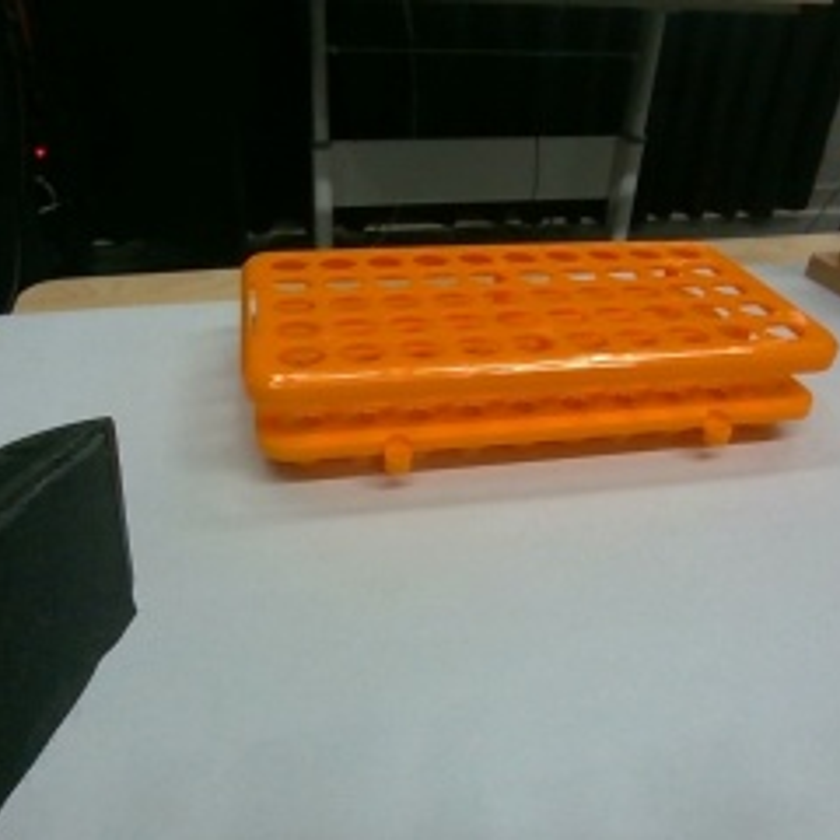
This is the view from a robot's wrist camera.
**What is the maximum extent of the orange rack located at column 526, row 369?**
About 24.2 centimeters.

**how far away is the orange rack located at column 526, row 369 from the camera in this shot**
About 29.1 centimeters.

